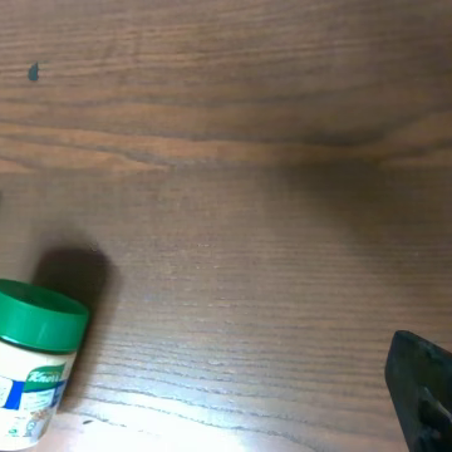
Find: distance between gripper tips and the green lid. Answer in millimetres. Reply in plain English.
About 155 mm straight-line.

